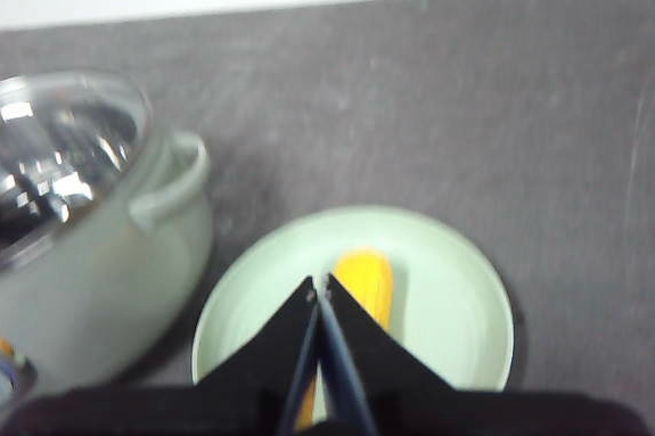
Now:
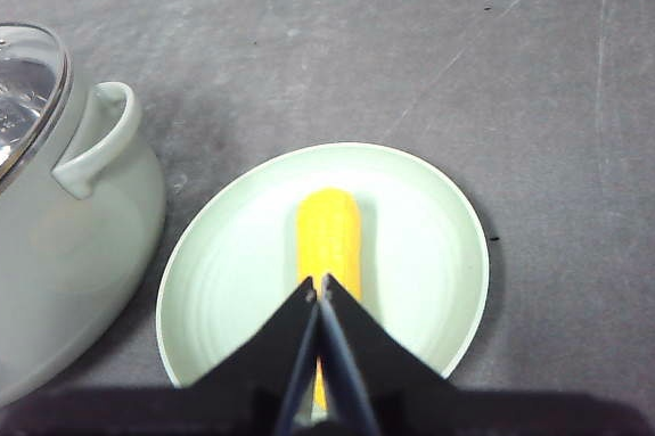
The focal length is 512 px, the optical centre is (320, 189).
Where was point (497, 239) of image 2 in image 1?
[522, 318]
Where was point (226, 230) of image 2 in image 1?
[265, 276]
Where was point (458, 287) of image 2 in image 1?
[482, 359]
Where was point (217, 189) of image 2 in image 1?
[259, 237]
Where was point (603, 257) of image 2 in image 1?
[624, 348]
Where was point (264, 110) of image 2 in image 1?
[311, 170]
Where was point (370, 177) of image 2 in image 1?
[406, 243]
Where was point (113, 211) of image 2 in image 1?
[170, 245]
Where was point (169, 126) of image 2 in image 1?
[220, 174]
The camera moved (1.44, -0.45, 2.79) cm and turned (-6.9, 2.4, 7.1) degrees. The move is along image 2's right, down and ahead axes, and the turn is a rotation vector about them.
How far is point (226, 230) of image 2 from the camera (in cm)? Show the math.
Match in image 1: (265, 276)
Lens distortion: small
Corrected for the turn = (265, 276) rotated by (6.9, -2.4, -7.1) degrees = (251, 221)
Shift in x = 251 − 226 = 25 px
Pixels from centre = 251 − 320 = -69 px
Depth = (focal length × move right − pixels from centre × move ahead) ÷ shift = (512 × 1.44 − (-69) × 2.79) ÷ 25 = (737.28 − (-192.51)) ÷ 25 = 929.79 ÷ 25 = 37.2 cm
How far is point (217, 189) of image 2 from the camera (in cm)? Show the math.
Match in image 1: (259, 237)
Lens distortion: small
Corrected for the turn = (259, 237) rotated by (6.9, -2.4, -7.1) degrees = (240, 184)
Shift in x = 240 − 217 = 23 px
Pixels from centre = 240 − 320 = -80 px
Depth = (focal length × move right − pixels from centre × move ahead) ÷ shift = (512 × 1.44 − (-80) × 2.79) ÷ 23 = (737.28 − (-223.2)) ÷ 23 = 960.48 ÷ 23 = 41.8 cm
